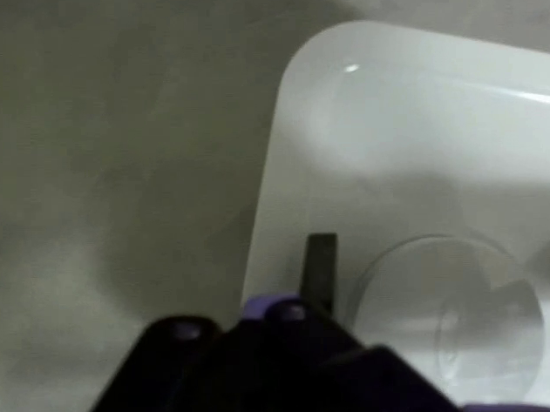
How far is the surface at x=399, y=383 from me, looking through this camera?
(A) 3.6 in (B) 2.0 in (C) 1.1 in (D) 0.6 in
A

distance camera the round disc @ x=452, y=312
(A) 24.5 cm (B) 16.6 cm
B

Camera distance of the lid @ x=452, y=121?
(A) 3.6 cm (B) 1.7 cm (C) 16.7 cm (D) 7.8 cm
C

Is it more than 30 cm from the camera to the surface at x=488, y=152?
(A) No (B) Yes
A

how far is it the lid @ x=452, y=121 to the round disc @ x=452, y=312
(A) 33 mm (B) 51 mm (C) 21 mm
B

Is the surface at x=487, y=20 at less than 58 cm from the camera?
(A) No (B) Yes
B

